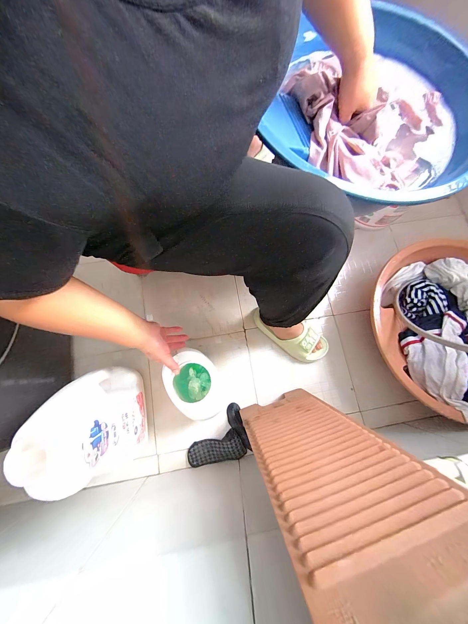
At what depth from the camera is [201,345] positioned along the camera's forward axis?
0.723 m

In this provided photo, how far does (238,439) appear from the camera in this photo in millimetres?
625

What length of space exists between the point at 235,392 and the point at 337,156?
24.57 inches

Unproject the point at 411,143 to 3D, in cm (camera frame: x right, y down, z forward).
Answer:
(37.8, -36.0, 48.3)

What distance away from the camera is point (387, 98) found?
505mm

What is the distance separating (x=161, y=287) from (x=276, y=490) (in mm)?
616

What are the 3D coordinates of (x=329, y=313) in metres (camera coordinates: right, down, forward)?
(0.327, 0.005, 0.779)

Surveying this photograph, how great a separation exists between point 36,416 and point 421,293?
915 mm

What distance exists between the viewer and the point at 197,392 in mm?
640

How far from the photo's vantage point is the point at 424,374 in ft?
1.896

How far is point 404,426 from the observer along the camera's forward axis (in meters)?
0.653

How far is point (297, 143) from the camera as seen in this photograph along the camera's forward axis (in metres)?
0.434

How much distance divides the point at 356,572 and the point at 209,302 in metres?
0.634

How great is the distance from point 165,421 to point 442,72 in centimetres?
108.7

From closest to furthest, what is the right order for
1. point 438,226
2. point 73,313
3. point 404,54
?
1. point 73,313
2. point 404,54
3. point 438,226

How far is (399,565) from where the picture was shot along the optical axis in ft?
0.636

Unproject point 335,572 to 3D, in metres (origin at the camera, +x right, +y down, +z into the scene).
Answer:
(0.088, 0.226, 0.197)

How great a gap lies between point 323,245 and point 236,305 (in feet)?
1.576

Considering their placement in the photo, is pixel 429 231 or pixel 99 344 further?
pixel 429 231

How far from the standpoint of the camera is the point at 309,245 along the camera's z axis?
28.9 cm

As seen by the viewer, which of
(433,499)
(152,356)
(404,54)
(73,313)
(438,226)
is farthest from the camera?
(438,226)

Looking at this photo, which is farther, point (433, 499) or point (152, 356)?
point (152, 356)

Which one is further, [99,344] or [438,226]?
[438,226]
